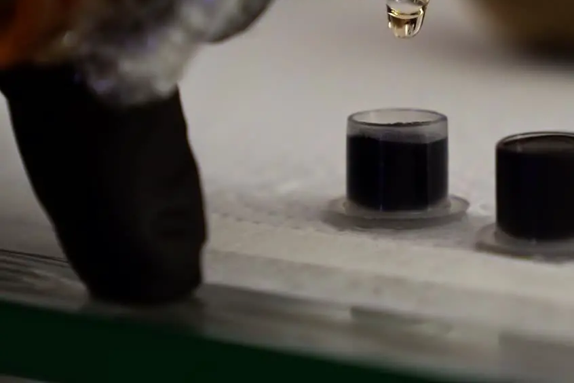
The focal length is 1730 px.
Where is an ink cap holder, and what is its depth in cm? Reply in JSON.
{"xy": [548, 199], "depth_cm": 16.9}
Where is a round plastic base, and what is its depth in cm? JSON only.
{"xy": [549, 247], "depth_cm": 17.0}
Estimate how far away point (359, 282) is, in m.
0.157
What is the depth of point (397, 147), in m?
0.183
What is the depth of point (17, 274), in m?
0.157
